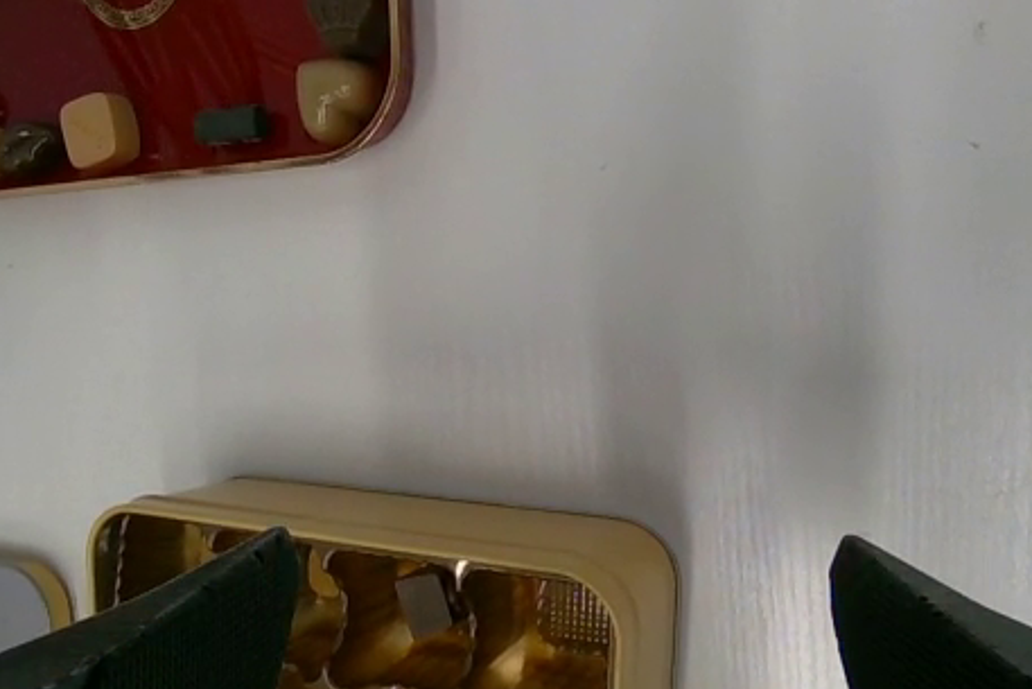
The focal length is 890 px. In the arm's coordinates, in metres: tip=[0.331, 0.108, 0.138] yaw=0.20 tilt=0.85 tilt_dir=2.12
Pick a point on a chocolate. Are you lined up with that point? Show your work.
Chocolate: at (344, 1)
Where the gripper would land if lowered vertically: (717, 470)
Error right in the image ≈ -0.112 m
Error up in the image ≈ 0.141 m
Image right, in the arm's axes = (cos(yaw), sin(yaw)) = (cos(0.20), sin(0.20)) = (0.980, 0.199)
Image up, in the arm's axes = (-sin(yaw), cos(yaw)) = (-0.199, 0.980)
Move = error right × image right + error up × image up = -0.112 × (0.980, 0.199) + 0.141 × (-0.199, 0.980) = (-0.138, 0.116) m
Goal = tip + move = (0.331, 0.108) + (-0.138, 0.116) = (0.193, 0.224) m
Length of the move = √((-0.138)² + 0.116²) = 0.180 m
Lined up (within 0.02 m)? 0.180 ≥ 0.02, so no
